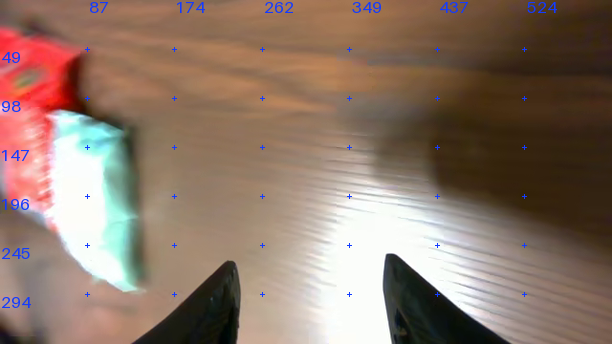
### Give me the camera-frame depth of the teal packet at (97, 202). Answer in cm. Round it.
Somewhere near 21 centimetres.

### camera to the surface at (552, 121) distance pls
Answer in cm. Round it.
Roughly 10 centimetres from the viewpoint.

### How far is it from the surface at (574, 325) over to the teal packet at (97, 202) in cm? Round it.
Just about 25 centimetres.

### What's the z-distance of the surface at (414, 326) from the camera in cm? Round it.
It's 7 centimetres away.

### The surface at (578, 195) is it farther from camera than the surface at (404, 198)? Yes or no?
no

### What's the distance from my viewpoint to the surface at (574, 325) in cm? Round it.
It's 10 centimetres away.

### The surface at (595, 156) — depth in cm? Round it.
I'd say 9 centimetres.

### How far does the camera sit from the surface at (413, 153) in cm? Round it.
The camera is 12 centimetres from the surface at (413, 153).

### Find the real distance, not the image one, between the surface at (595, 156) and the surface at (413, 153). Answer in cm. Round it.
Just about 5 centimetres.

